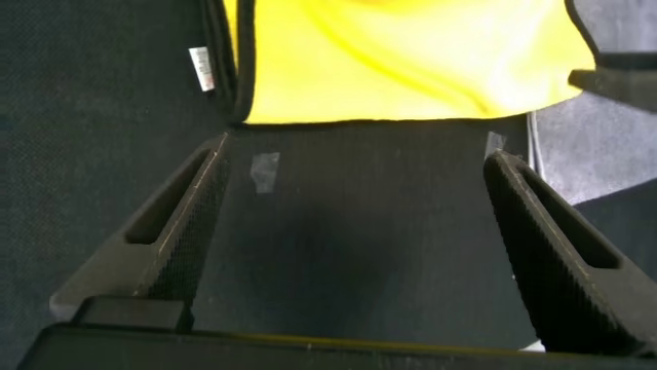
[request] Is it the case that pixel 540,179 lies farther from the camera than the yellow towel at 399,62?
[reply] nope
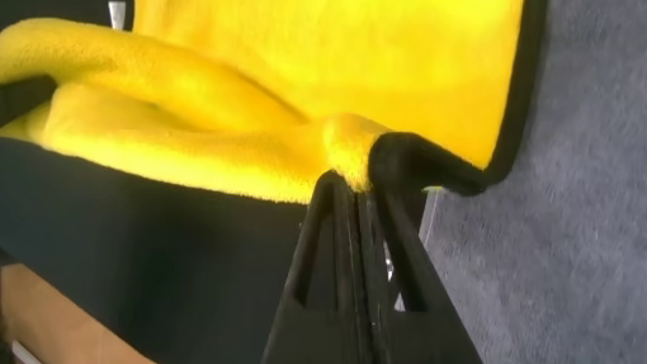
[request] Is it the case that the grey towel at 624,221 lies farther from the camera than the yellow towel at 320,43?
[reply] nope
